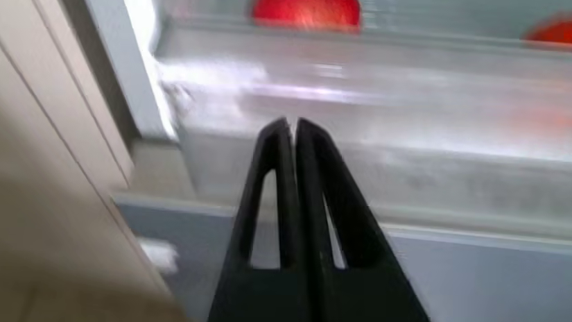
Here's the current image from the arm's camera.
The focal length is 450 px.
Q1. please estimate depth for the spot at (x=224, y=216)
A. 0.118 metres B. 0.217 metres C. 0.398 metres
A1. C.

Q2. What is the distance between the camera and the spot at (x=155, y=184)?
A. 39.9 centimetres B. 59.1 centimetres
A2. A.

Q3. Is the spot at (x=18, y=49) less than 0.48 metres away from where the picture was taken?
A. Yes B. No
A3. A.

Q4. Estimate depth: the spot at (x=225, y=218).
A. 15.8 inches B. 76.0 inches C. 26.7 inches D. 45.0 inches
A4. A.

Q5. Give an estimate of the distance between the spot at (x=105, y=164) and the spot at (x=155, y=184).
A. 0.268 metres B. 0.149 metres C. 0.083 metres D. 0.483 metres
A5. B.

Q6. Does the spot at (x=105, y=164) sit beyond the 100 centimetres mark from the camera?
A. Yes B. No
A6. B.

